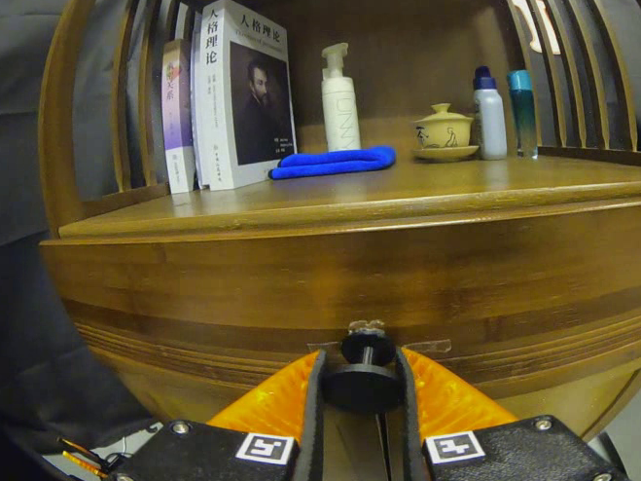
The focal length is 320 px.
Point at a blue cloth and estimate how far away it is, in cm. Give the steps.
Location: (366, 159)
Opposite edges: (276, 167), (394, 156)
Apparent span = √((394 - 276)² + (167 - 156)²) = 119 px
Physical span ≈ 13.6 cm
Depth = focal length · physical span / apparent span = 320 · 13.6 / 119 = 36.6 cm
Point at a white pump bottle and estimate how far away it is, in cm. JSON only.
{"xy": [336, 84], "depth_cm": 36.3}
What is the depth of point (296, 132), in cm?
47.7
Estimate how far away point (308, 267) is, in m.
0.153
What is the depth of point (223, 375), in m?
0.167
